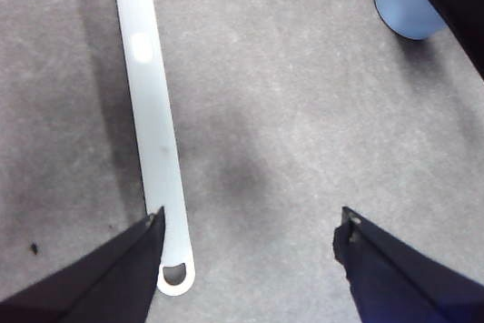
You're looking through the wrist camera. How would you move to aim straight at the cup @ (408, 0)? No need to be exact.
right: 107mm and up: 61mm
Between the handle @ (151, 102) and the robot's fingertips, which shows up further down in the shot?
the robot's fingertips
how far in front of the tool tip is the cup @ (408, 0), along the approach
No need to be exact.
about 186mm
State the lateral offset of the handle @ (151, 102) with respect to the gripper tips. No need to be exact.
left: 52mm
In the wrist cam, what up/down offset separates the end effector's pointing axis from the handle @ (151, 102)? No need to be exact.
up: 15mm
